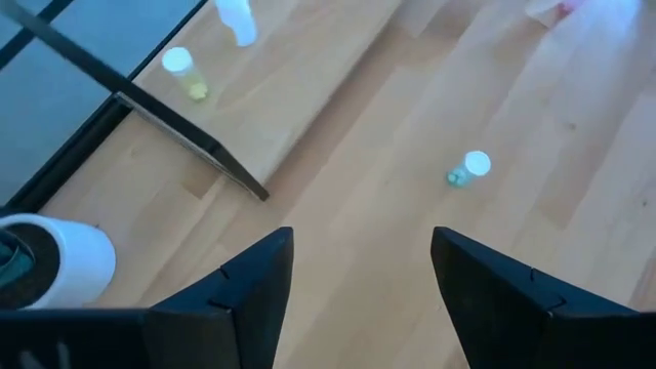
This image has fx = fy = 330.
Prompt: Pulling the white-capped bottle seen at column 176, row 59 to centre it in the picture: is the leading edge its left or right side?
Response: right

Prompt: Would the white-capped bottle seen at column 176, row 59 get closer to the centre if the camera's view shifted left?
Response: yes

